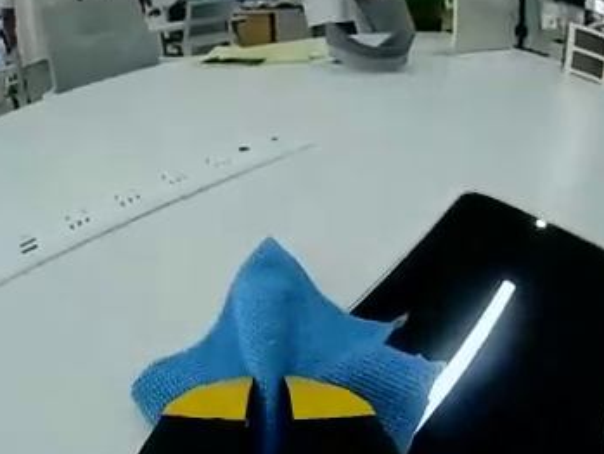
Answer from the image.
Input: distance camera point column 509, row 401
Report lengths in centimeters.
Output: About 12.0 centimeters.
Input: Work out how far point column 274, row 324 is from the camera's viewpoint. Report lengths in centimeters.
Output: Close to 13.2 centimeters.
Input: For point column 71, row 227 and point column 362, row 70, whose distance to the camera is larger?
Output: That would be point column 362, row 70.
